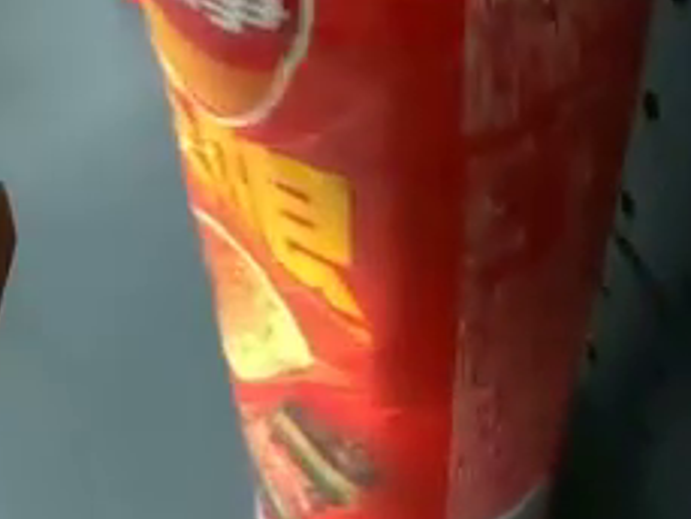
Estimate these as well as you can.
Query: what is distance of point [276, 348] to the camera
I need it in cm.
Result: Roughly 14.7 centimetres
Query: How far does the camera sit from point [411, 436] (cm)?
Result: Roughly 15.2 centimetres
Query: How far is point [481, 82] located from point [61, 381] (cm)?
Result: Roughly 19.9 centimetres
Query: Estimate the distance from the camera to point [28, 188]. I need it in cm.
Result: Roughly 32.3 centimetres
Query: How far away from the viewer does point [481, 82] sit (cm)?
Result: Roughly 10.4 centimetres
Query: Between point [638, 423] and point [28, 188], how far is it (cm)?
Result: Roughly 20.5 centimetres
